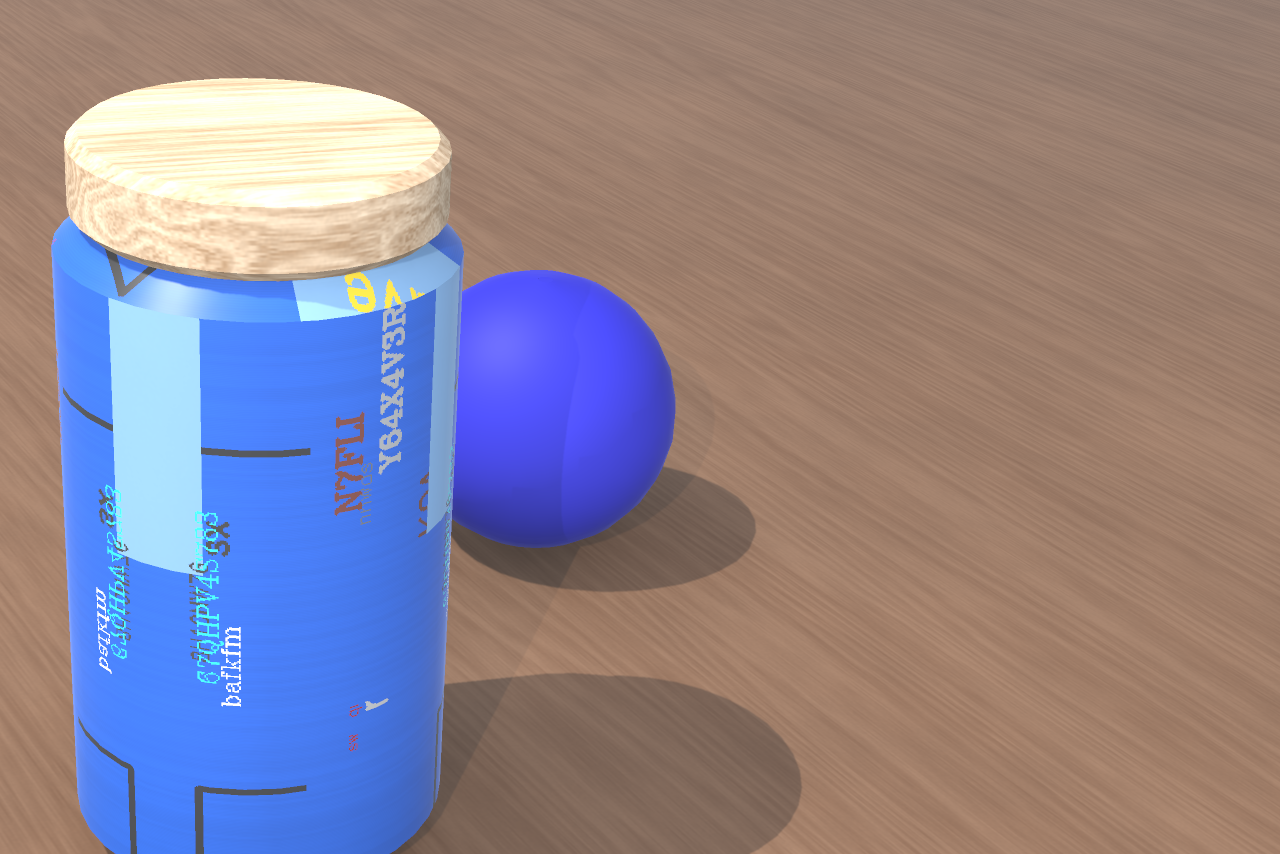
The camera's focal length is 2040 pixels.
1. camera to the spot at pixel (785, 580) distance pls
about 49.5 cm
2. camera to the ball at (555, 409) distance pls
about 46.0 cm
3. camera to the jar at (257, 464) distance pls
about 32.9 cm
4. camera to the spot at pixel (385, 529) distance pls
about 34.6 cm
